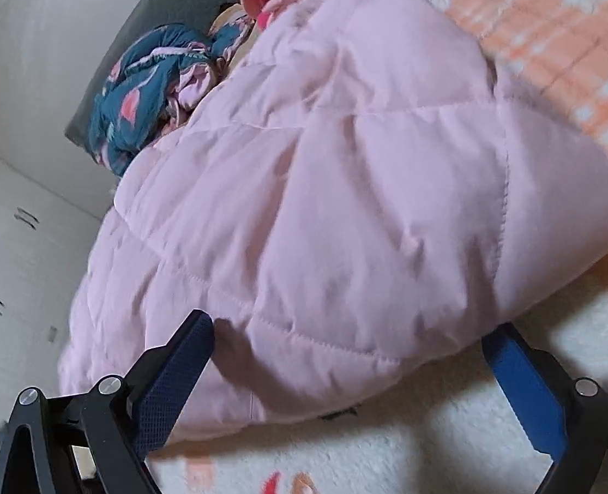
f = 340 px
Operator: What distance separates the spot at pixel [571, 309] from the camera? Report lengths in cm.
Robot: 8.9cm
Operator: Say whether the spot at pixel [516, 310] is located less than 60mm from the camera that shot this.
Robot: No
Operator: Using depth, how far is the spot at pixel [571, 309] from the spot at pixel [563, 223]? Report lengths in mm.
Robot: 48mm
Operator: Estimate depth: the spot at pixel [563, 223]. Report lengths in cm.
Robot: 6.5cm
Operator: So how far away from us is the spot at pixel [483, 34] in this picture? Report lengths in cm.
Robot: 17.1cm
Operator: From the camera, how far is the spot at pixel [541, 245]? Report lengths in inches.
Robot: 2.7in
